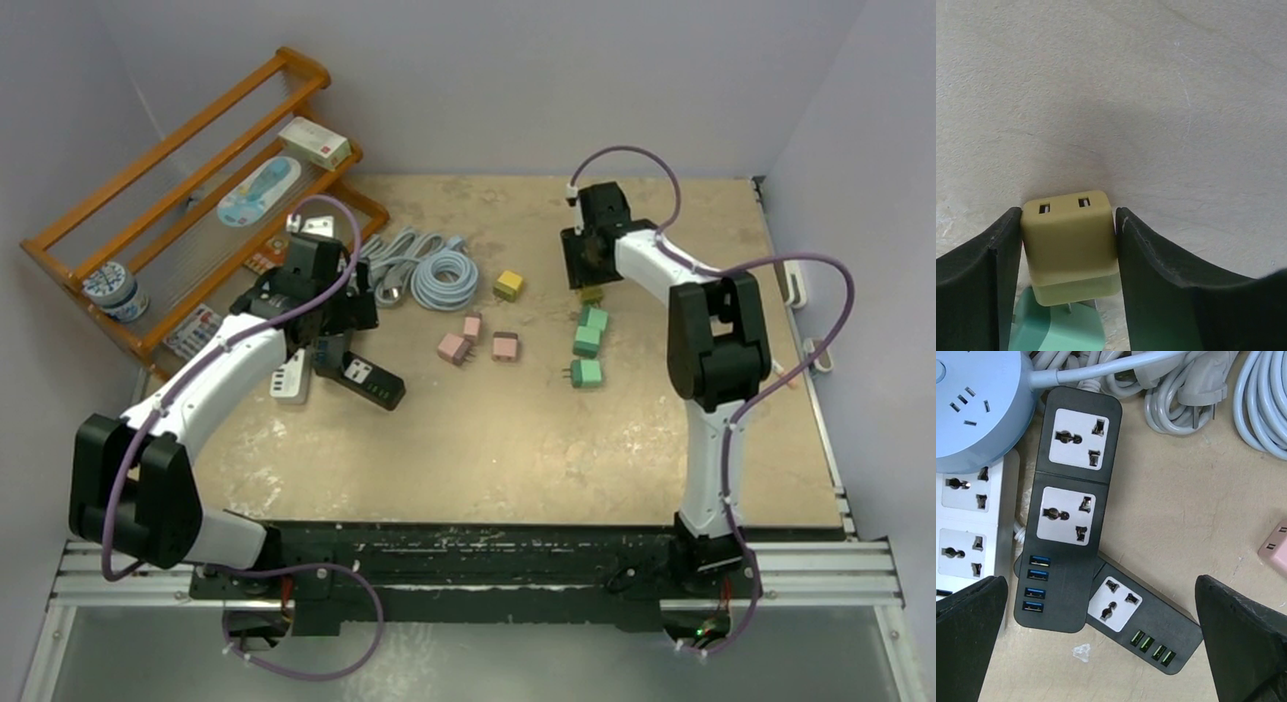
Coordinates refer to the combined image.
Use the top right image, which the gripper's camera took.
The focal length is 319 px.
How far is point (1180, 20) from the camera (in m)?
0.134
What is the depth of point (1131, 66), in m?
0.139
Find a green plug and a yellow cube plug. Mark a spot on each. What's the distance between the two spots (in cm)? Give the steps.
Green plug: pixel (1049, 333), depth: about 15.1 cm
Yellow cube plug: pixel (1070, 245), depth: about 13.4 cm
Offset in the image plane: about 4.7 cm
Depth offset = 15.1 - 13.4 = 1.7 cm
Straight-line distance = sqrt(offset in the image plane^2 + depth offset^2) = sqrt(4.7^2 + 1.7^2) = 5.0 cm
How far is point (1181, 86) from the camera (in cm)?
14.4
